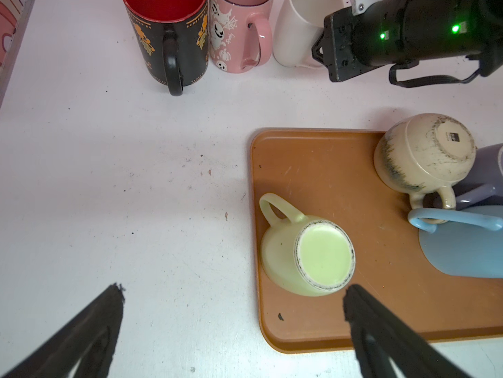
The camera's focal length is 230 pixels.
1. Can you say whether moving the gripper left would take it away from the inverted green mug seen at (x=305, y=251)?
yes
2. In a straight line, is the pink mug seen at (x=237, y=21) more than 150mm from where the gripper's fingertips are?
yes
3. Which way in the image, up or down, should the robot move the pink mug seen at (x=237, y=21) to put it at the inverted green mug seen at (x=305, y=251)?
down
